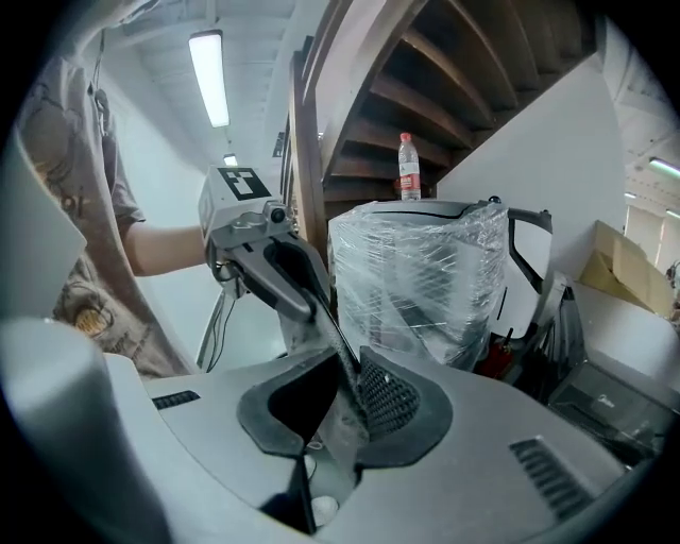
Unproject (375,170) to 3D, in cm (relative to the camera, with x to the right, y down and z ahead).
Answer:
(23.7, -75.7, 108.0)

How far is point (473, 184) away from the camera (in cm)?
116.3

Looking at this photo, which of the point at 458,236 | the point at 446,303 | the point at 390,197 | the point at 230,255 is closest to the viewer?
the point at 230,255

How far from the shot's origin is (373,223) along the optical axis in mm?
471

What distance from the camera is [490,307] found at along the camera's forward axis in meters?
0.354

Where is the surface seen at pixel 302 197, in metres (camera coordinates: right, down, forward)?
(-0.266, -0.473, 0.954)

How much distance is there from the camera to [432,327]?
1.329 feet

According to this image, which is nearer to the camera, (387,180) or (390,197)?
(387,180)

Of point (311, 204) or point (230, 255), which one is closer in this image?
point (230, 255)

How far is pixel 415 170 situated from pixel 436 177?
1430 millimetres

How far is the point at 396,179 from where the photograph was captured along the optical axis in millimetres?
1194

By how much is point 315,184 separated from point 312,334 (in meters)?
1.041

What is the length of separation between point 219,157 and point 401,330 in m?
4.203

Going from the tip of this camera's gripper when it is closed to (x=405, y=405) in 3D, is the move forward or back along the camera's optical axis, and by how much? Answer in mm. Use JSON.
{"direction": "back", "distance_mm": 41}

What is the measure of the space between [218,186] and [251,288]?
0.121 metres

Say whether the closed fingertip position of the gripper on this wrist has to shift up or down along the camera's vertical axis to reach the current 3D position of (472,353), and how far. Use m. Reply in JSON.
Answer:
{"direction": "down", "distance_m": 0.215}

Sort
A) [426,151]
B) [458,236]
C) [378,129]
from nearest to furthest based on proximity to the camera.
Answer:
[458,236]
[378,129]
[426,151]

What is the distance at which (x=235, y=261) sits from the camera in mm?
151

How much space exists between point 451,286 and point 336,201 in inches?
43.53

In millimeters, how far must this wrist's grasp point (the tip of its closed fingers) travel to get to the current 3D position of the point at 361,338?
611

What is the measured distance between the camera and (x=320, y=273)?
0.176 metres

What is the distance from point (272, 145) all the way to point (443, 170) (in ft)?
9.992

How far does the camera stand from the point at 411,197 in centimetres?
47.6

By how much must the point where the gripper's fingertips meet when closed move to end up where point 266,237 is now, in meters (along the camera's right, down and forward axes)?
(-0.082, -0.091, 0.064)

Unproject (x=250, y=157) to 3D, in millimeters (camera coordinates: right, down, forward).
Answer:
(-2031, -2456, 2755)

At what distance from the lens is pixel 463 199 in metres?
1.299

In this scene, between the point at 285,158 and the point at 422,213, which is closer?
the point at 422,213
